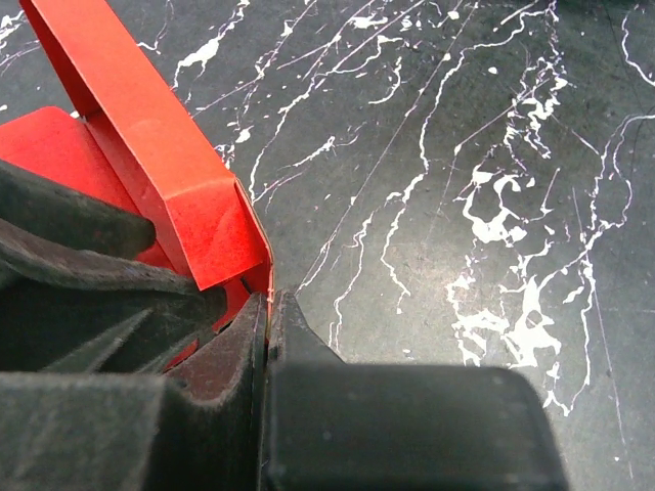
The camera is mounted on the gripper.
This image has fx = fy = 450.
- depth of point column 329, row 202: 22.0 centimeters
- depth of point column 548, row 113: 24.7 centimeters
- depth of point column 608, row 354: 19.3 centimeters
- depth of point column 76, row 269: 9.4 centimeters
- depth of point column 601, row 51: 26.7 centimeters
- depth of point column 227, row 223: 13.0 centimeters
